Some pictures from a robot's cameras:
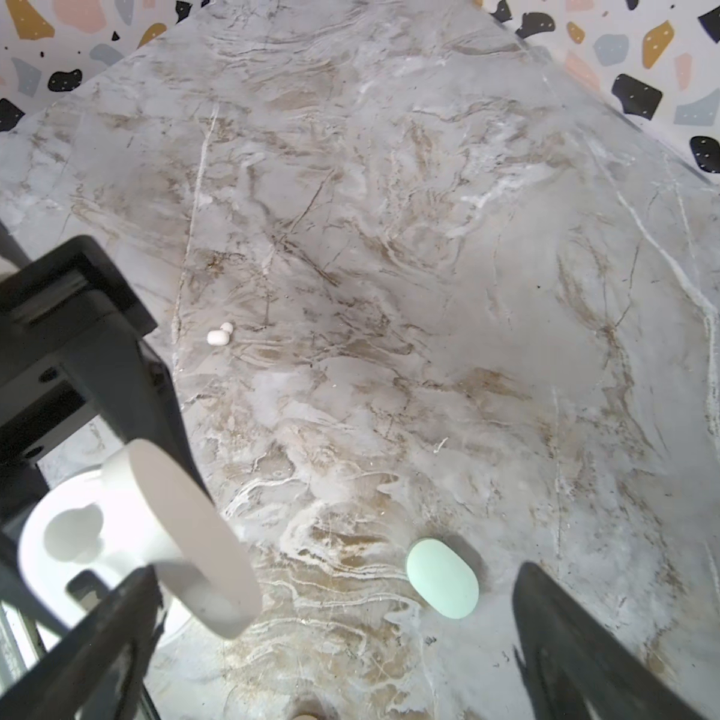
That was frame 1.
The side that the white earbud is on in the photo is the left.
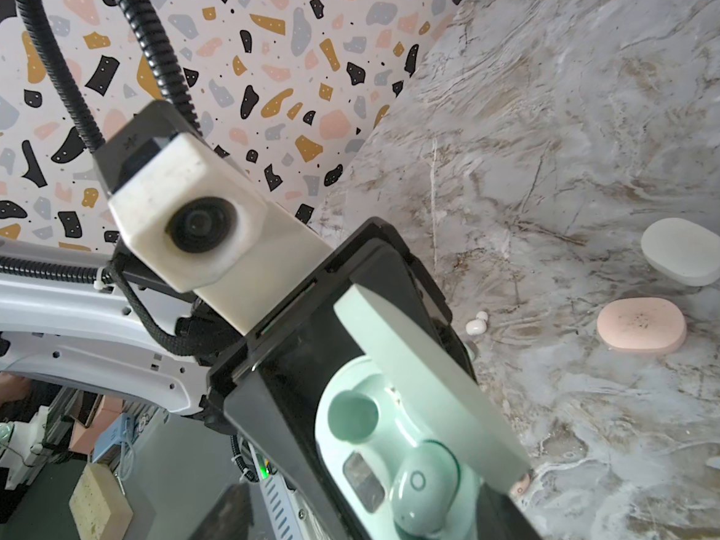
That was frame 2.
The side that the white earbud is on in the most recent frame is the right.
